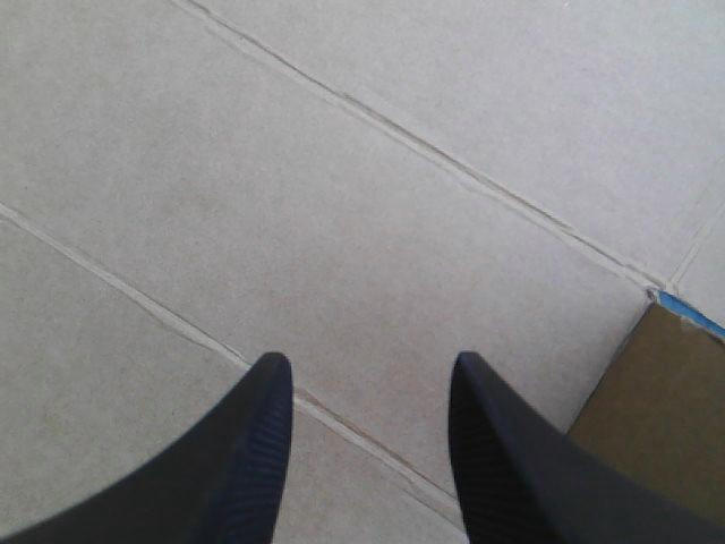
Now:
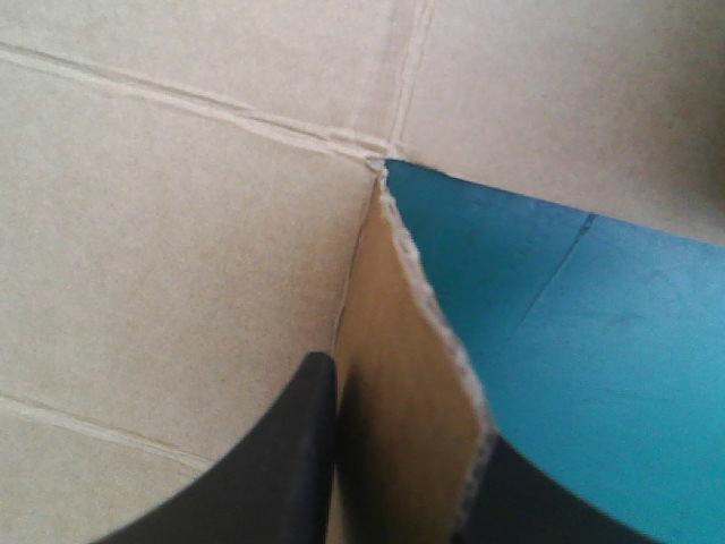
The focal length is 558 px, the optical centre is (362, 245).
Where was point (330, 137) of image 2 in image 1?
[625, 265]
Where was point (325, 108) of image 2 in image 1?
[629, 244]
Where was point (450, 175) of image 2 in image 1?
[706, 317]
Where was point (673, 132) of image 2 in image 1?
out of view
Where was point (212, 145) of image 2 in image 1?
[534, 244]
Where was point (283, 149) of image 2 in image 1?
[587, 262]
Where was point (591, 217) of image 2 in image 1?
out of view
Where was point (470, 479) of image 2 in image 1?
on the gripper
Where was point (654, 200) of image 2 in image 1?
out of view
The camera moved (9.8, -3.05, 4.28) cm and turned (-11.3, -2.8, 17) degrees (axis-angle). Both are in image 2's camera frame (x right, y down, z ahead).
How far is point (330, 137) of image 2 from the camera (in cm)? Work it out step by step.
In image 1: (625, 265)
Lens distortion: small
With the camera's turn undone = (625, 265) rotated by (11.3, 2.8, -17) degrees = (644, 68)
Shift in x = 644 - 330 = 314 px
Pixels from centre = 644 - 362 = 282 px
Depth = (focal length * move right - pixels from centre * move ahead) / shift = (558 * 9.8 - 282 * 4.28) / 314 = (5468.4 - 1206.96) / 314 = 4261.44 / 314 = 13.6 cm
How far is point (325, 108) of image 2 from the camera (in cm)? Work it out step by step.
In image 1: (629, 244)
Lens distortion: small
With the camera's turn undone = (629, 244) rotated by (11.3, 2.8, -17) degrees = (643, 45)
Shift in x = 643 - 325 = 318 px
Pixels from centre = 643 - 362 = 281 px
Depth = (focal length * move right - pixels from centre * move ahead) / shift = (558 * 9.8 - 281 * 4.28) / 318 = (5468.4 - 1202.68) / 318 = 4265.72 / 318 = 13.4 cm
